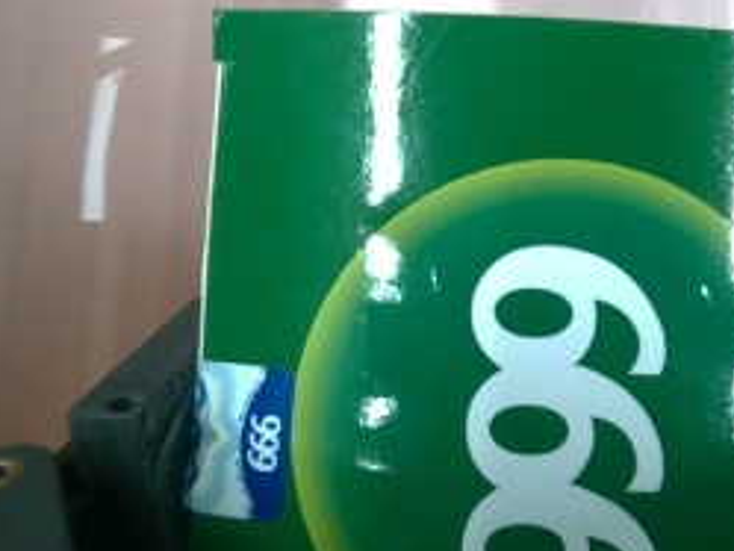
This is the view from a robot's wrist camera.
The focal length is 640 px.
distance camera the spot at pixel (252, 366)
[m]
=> 0.074 m
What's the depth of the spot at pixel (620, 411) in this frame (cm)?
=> 6.7 cm
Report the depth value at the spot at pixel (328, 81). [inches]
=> 2.9 in
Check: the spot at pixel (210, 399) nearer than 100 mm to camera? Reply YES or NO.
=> YES
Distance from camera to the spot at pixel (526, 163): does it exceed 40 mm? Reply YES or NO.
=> YES
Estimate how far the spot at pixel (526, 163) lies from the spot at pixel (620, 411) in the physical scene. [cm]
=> 3.0 cm
